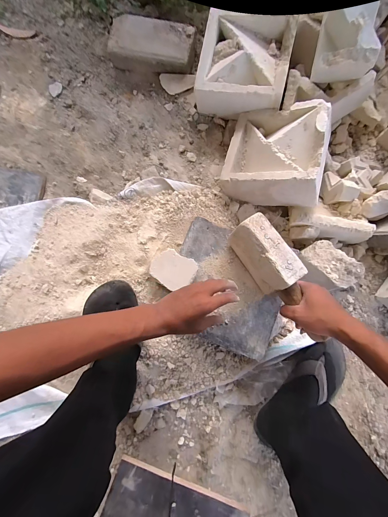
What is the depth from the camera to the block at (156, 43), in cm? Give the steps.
Edges: (107, 41), (194, 57)
Actual span parallel to the image plane: about 23.4 cm
Span in pixels = sqrt((194 - 107)^2 + (57 - 41)^2) = 88 px
Focal length: about 240 px
Distance from the camera = focal length * actual span / span in pixels = 240 * 23.4 / 88 = 63.8 cm
